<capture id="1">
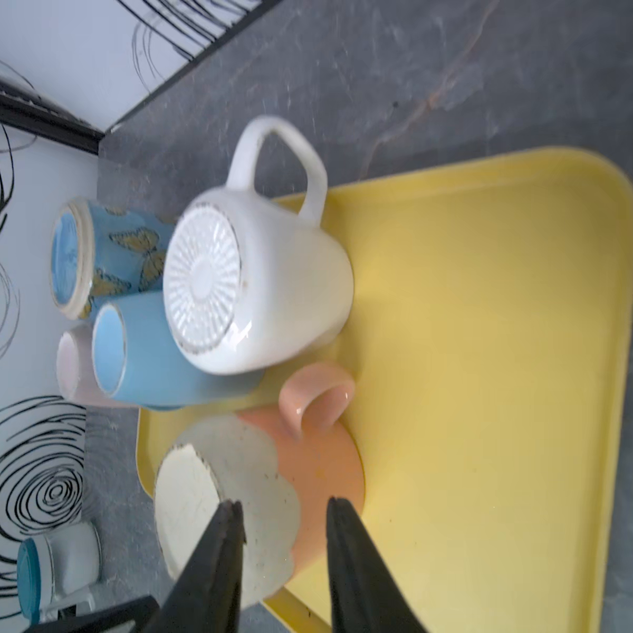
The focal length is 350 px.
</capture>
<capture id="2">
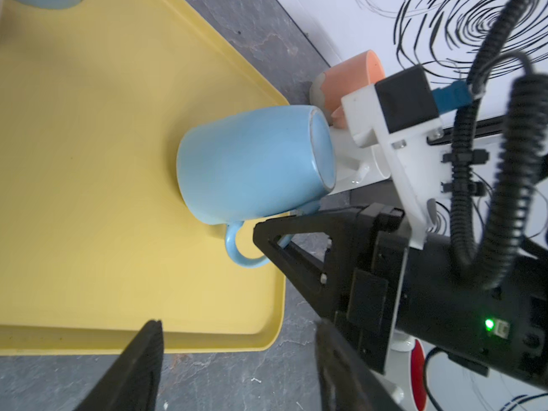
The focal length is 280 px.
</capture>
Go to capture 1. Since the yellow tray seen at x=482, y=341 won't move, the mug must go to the right in the image to meet it.
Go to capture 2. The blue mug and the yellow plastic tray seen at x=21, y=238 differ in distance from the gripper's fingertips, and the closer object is the blue mug.
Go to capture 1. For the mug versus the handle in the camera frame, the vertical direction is up.
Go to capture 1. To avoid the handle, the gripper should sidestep left.
